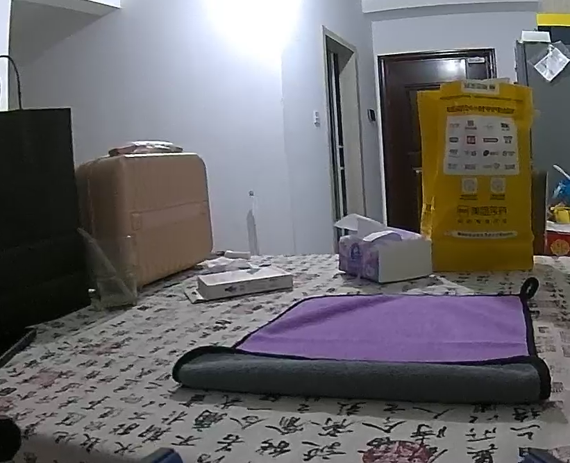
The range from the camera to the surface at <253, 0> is 129 inches.
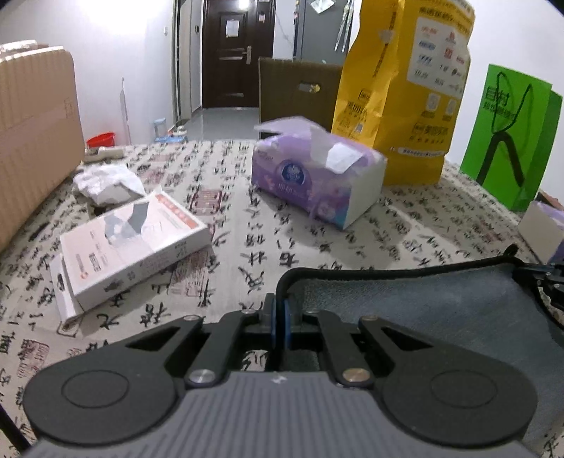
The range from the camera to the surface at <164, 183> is 13 inches.
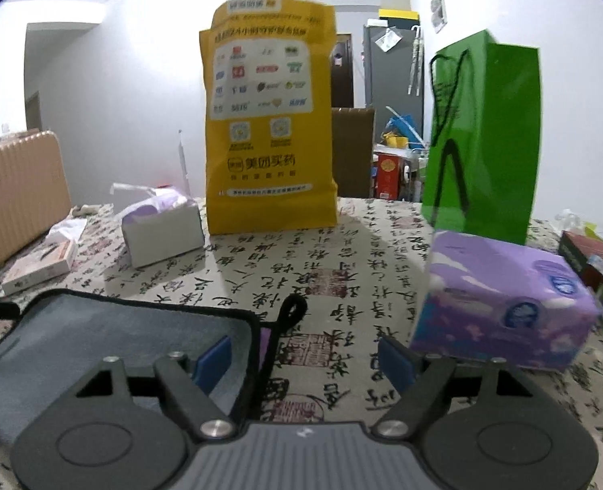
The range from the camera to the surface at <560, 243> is 12 inches.
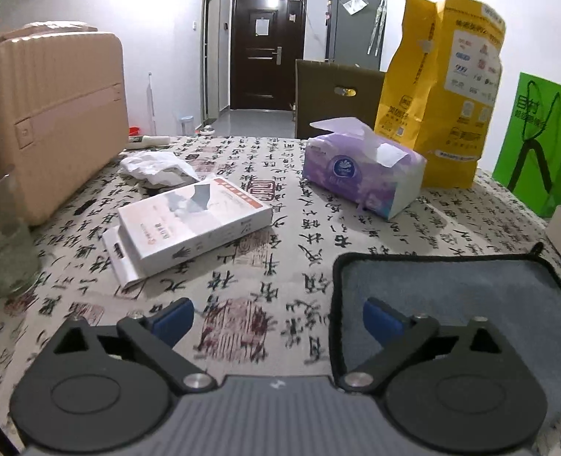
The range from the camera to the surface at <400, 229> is 11 inches.
